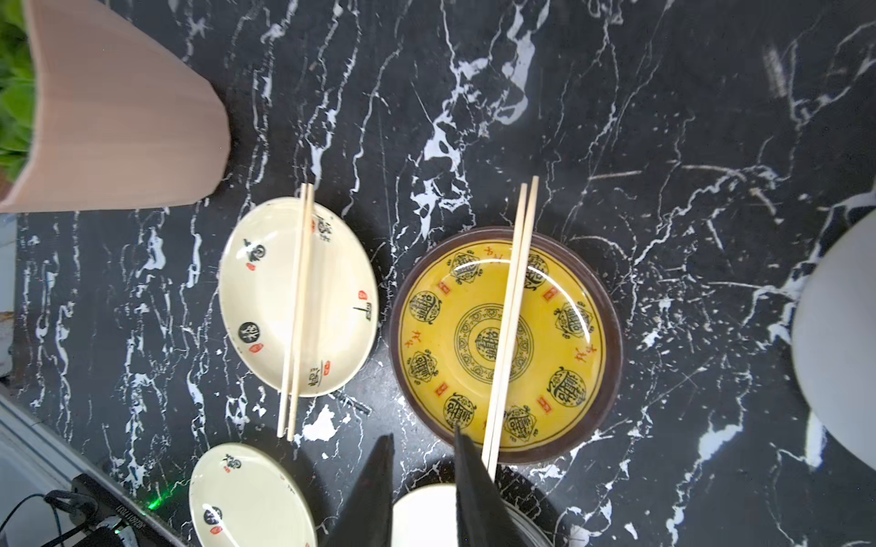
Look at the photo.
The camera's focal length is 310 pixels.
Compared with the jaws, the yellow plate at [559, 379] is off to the right.
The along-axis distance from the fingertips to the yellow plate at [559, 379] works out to 9.2 cm.
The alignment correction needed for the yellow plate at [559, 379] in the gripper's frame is 8.8 cm right and 6.0 cm down.
